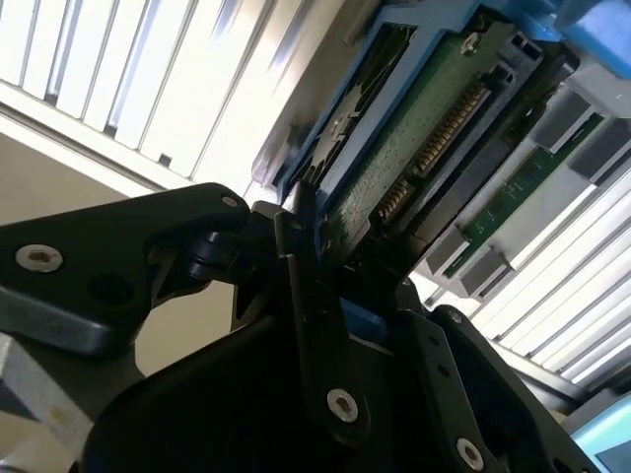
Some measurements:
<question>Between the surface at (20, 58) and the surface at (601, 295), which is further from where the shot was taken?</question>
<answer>The surface at (601, 295), it's more distant.</answer>
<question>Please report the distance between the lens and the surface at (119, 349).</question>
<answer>Estimated at 0.066 m.</answer>
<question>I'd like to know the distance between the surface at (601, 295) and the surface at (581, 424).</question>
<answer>It's about 0.128 m.</answer>
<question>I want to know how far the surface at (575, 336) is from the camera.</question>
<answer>Close to 0.344 m.</answer>
